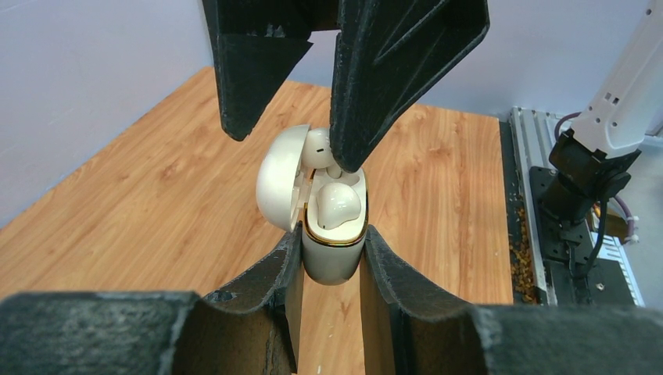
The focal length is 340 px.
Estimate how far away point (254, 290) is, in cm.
8.0
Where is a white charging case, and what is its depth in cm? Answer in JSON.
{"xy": [288, 185], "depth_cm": 10.2}
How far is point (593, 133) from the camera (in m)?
0.416
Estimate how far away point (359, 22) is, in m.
0.101
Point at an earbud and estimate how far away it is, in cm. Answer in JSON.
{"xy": [339, 203], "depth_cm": 10.9}
